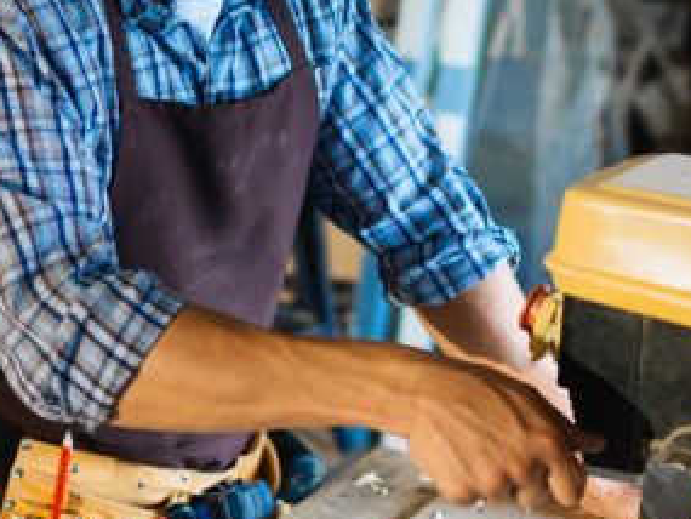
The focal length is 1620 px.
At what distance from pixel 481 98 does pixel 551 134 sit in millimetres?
177

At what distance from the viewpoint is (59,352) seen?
52.8 inches

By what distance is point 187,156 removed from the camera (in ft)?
5.33

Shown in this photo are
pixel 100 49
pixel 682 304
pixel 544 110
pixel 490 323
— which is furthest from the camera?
pixel 544 110

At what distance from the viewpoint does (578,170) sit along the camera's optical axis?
12.8 feet

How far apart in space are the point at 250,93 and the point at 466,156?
202cm

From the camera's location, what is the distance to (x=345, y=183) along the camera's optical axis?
1856 mm

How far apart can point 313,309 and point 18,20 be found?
7.68 ft

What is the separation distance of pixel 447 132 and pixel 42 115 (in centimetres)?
201

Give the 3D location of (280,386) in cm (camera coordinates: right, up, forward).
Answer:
(-6, -11, 137)

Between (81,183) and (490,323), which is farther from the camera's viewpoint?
(490,323)

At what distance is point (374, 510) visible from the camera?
1648 mm

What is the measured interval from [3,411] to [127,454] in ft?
0.45

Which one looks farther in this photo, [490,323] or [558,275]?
[490,323]

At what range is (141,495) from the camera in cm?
168

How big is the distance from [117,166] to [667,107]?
4.25m

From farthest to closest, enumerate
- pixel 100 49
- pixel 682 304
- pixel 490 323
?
pixel 490 323, pixel 100 49, pixel 682 304

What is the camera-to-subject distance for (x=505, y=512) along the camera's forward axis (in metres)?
1.66

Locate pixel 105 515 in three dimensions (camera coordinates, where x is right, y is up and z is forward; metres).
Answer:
(-0.25, -0.26, 1.66)

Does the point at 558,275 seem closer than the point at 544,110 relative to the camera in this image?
Yes

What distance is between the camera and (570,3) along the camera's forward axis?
3.69m

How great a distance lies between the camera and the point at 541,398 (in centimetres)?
138

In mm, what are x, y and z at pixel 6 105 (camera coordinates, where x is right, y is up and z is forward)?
(-299, 136, 1403)
